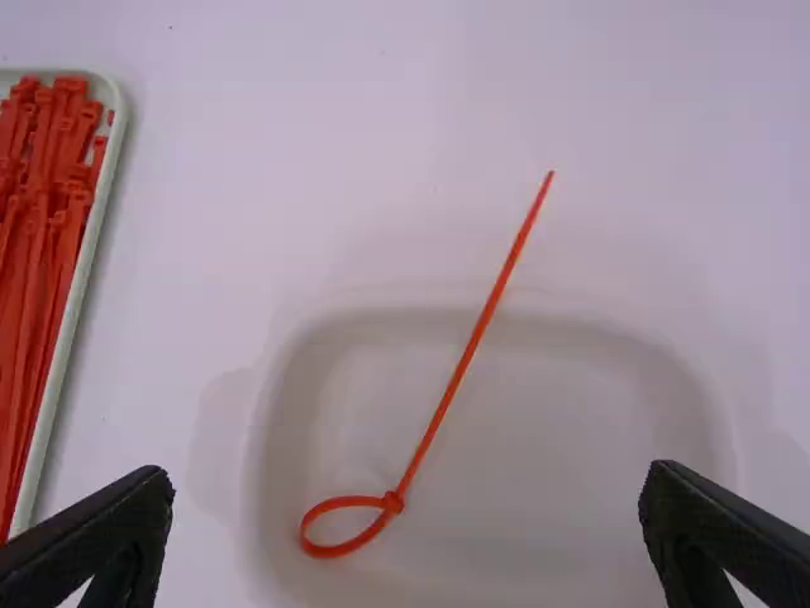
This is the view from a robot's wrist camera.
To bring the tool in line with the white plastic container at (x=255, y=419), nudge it left.
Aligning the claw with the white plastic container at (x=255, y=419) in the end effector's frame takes 6.4 cm left and 5.8 cm down.
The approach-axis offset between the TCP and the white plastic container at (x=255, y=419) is 9.5 cm.
